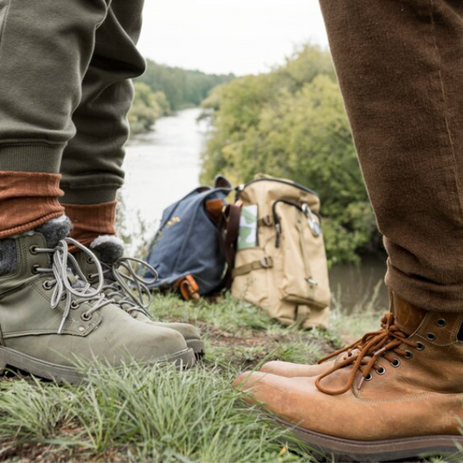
Do you know how wide the rust orange sock at x=92, y=221 is (m)?
Roughly 0.07 m.
Please work out how wide the khaki duffel bag at x=282, y=253 is. I need it in m.
Roughly 0.26 m.
How long is the khaki duffel bag at x=282, y=253 from one end to the other (m)?
Roughly 0.44 m.
For my depth test, please say which of the trouser cuff at x=88, y=195 and the brown shoelace at x=368, y=354 is the farther object.
The trouser cuff.
